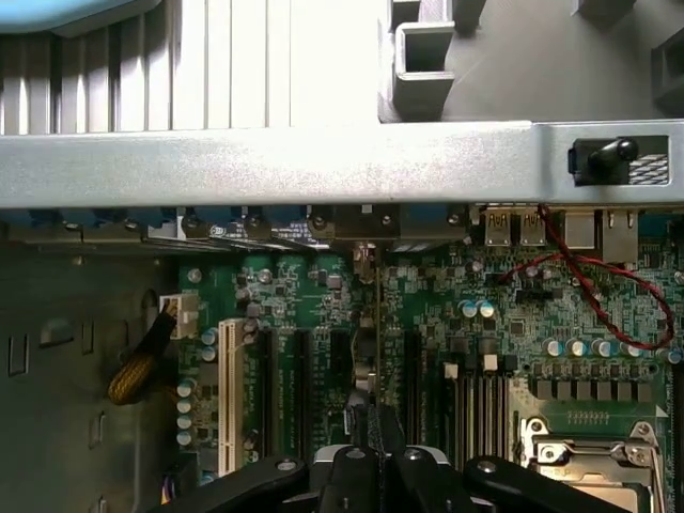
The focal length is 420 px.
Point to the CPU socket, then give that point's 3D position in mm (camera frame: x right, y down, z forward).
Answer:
[583, 460], at (130, 106, 223)

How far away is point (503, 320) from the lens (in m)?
0.233

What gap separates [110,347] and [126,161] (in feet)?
0.452

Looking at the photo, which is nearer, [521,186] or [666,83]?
[521,186]

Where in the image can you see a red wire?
(590,297)

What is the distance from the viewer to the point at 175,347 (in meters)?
0.244

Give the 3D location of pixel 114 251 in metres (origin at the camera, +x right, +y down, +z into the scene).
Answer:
(-0.092, -0.004, 0.171)

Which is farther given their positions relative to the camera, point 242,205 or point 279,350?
point 279,350

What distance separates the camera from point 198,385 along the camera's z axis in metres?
0.244

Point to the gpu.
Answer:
(378, 353)

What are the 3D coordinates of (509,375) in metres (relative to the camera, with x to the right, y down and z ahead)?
(0.091, 0.062, 0.227)

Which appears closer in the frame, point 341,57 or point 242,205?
point 242,205

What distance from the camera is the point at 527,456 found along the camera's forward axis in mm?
228

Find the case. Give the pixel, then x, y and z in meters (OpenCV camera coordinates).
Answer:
(267, 160), at (-0.015, -0.021, 0.089)

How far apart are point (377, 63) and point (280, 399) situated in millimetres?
208

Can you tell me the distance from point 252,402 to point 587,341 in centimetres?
19.0

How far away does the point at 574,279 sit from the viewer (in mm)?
229

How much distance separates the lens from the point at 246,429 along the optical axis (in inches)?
9.47

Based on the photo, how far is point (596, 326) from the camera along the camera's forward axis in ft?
0.749

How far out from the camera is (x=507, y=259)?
23.2 centimetres

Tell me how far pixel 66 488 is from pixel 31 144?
0.146 metres
